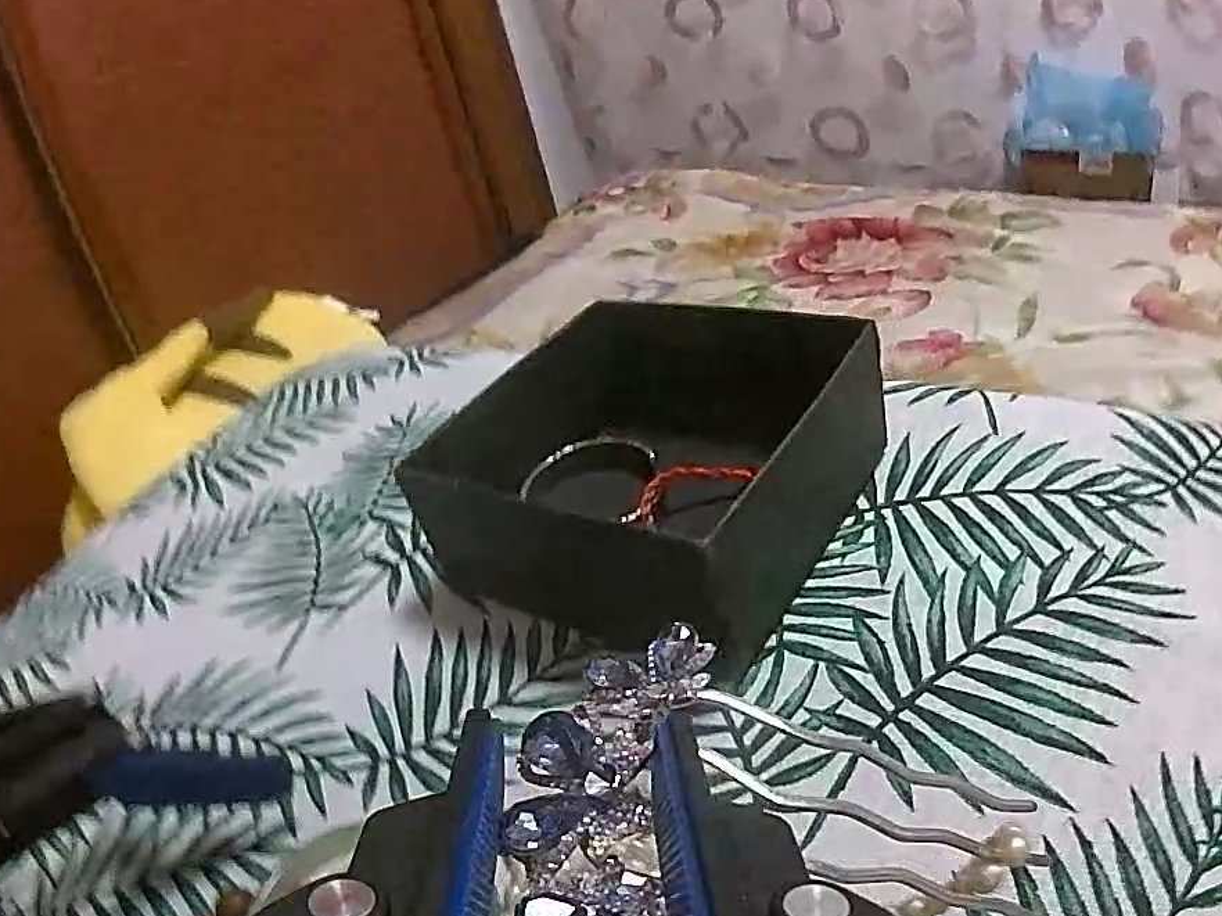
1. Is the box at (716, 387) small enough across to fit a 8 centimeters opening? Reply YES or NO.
NO
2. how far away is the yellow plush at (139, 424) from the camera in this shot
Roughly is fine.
69 centimeters
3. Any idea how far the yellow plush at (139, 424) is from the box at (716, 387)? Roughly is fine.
58 centimeters
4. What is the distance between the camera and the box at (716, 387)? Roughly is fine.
34 centimeters
